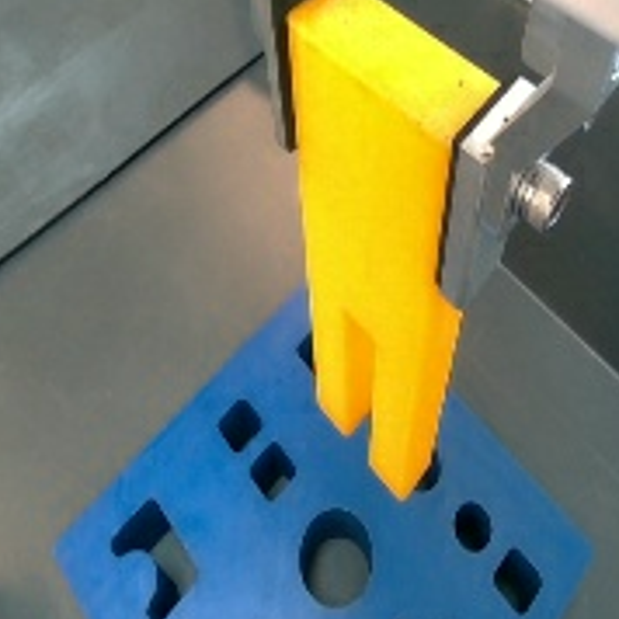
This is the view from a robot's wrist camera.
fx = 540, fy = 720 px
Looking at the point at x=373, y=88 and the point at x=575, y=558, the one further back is the point at x=575, y=558.
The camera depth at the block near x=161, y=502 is thirty-four centimetres.
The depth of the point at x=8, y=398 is forty-three centimetres.
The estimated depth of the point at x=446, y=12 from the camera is thirty-seven centimetres.
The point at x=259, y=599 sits thirty-one centimetres from the camera.
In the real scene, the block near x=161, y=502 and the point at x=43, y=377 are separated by sixteen centimetres, point to point.
